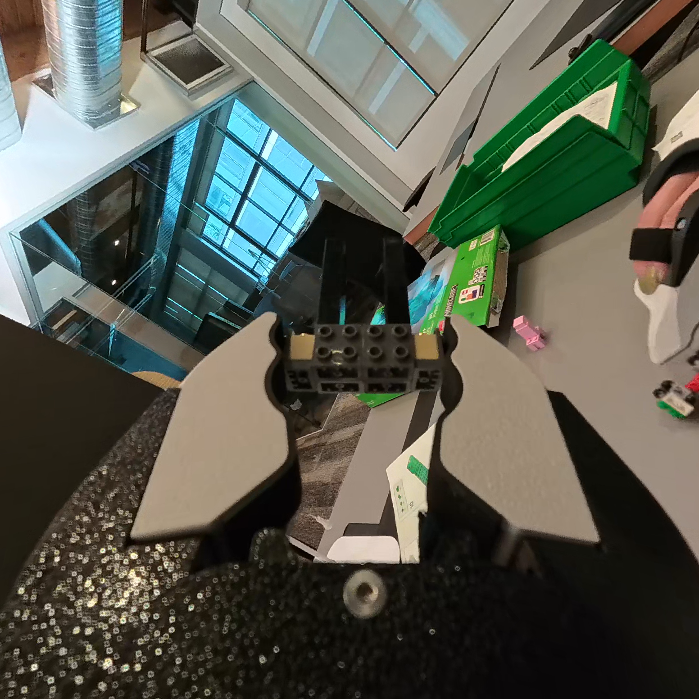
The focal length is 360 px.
**Question:** Range to the dark grey brick block near x=362, y=365? Use m. Tell me briefly.
**Answer:** 0.119 m.

**Question:** which one is more distant the green box near x=472, y=279 or the spot at pixel x=228, y=111
Tell me briefly.
**Answer:** The spot at pixel x=228, y=111, I'd say.

**Question:** How far do you reckon the green box near x=472, y=279 is from the grey tabletop near x=695, y=486? Use m. Tell me briefly.
**Answer:** They're about 0.352 m apart.

**Question:** If I'm looking through this camera, how far away is the spot at pixel x=638, y=11? Use m. Tell me briefly.
**Answer:** It's 0.517 m away.

**Question:** Judging from the image, how far is the dark grey brick block near x=362, y=365 from the spot at pixel x=638, y=11? Use m. Tell me briefly.
**Answer:** Around 0.779 m, point to point.

